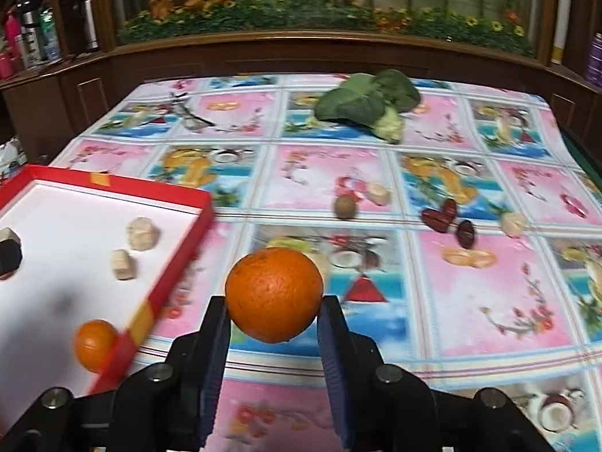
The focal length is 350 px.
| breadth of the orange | 33 millimeters |
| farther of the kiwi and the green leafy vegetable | the green leafy vegetable |
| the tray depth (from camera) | 264 millimeters |
